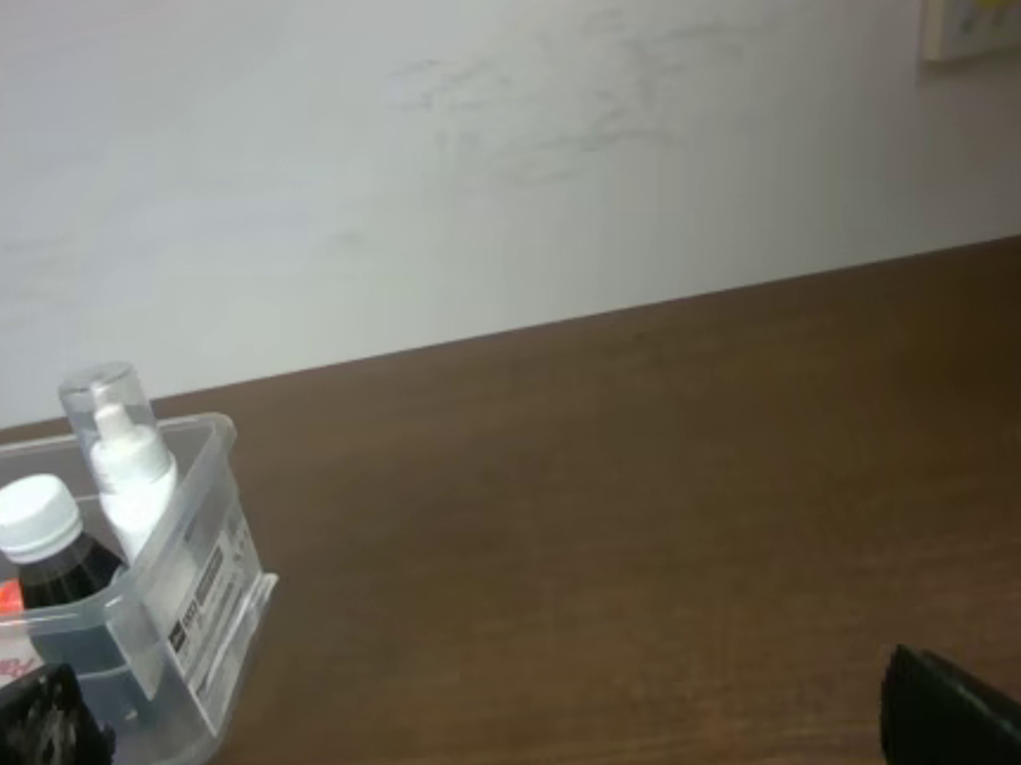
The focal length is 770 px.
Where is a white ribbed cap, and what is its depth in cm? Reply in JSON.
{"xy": [29, 512], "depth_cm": 28.9}
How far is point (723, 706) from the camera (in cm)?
28.2
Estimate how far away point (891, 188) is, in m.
0.573
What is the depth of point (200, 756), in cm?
30.5
